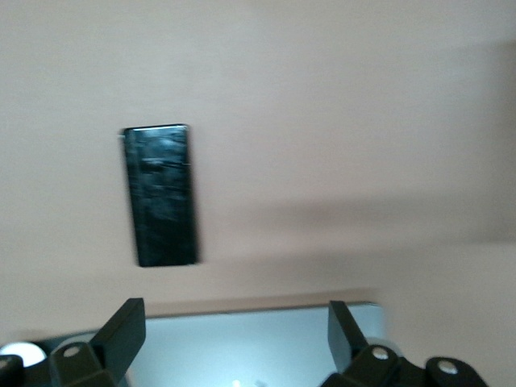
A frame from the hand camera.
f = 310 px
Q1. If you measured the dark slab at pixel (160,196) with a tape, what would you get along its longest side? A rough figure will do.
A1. 162 mm

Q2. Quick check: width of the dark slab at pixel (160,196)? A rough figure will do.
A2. 73 mm

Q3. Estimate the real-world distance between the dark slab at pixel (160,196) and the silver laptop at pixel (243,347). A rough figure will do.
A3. 208 mm

